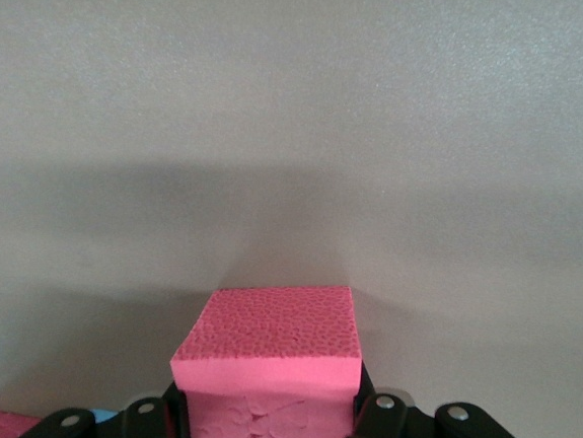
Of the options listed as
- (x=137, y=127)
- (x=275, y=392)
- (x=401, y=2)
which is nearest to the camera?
(x=275, y=392)

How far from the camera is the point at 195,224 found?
0.171 m

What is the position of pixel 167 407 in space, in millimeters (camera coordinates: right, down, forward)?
(-37, 56, 117)

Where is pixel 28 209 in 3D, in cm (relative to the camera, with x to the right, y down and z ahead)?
(-11.8, -0.4, 17.8)

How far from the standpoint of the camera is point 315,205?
0.164 meters

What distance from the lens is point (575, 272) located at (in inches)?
6.25

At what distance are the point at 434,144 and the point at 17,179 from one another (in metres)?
0.179

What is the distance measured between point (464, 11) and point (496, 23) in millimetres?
12

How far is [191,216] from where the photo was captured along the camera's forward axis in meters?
0.171

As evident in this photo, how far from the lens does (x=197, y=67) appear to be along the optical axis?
0.157 m

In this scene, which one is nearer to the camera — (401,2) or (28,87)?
(401,2)

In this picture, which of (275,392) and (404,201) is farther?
(404,201)

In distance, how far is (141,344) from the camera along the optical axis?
0.187 meters

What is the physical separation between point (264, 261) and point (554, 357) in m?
0.135

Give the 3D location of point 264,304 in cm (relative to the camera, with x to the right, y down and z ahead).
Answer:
(-1.1, 3.3, 15.2)

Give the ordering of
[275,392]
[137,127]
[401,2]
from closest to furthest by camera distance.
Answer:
[275,392] → [401,2] → [137,127]

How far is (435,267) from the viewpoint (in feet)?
0.541

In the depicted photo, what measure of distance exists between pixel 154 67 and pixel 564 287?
0.192 meters

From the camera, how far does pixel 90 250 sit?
0.589 feet

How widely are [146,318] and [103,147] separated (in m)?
0.080

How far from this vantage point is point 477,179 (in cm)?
15.5

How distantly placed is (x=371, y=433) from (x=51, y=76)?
177 mm

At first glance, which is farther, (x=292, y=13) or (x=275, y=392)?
(x=292, y=13)
